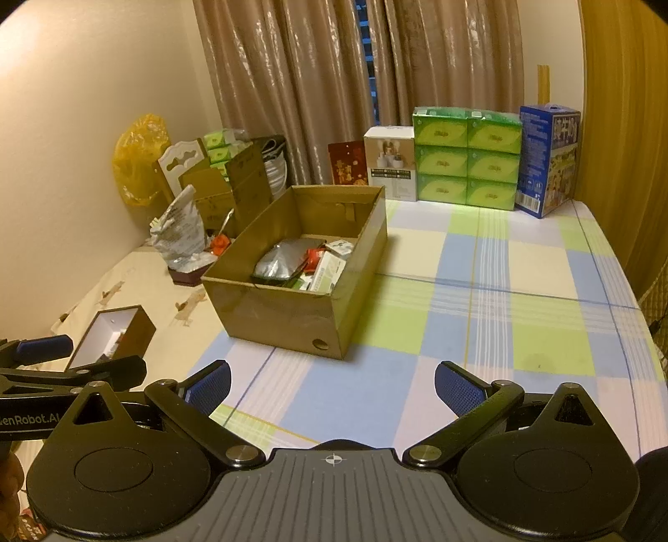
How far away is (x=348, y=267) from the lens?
1.394 feet

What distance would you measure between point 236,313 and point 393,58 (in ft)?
5.015

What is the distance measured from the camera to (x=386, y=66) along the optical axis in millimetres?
1283

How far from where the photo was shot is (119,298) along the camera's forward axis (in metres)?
1.195

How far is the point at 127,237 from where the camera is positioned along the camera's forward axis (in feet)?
4.860

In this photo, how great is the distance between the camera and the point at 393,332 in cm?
48.3

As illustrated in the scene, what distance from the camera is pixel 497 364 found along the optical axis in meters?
0.399

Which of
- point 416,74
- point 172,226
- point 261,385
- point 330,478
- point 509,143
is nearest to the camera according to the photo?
point 330,478

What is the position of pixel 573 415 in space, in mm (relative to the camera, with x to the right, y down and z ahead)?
(66, 35, 61)

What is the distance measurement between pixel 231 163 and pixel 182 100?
947 mm

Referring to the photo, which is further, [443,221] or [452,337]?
[443,221]

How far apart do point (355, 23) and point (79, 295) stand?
201.3 centimetres

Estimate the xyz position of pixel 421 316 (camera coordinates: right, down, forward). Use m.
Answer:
(0.146, 0.047, 0.500)

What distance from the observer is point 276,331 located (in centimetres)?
45.6

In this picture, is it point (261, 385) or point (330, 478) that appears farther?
point (261, 385)

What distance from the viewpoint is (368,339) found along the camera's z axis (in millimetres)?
479

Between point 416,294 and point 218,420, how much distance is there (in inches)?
15.12
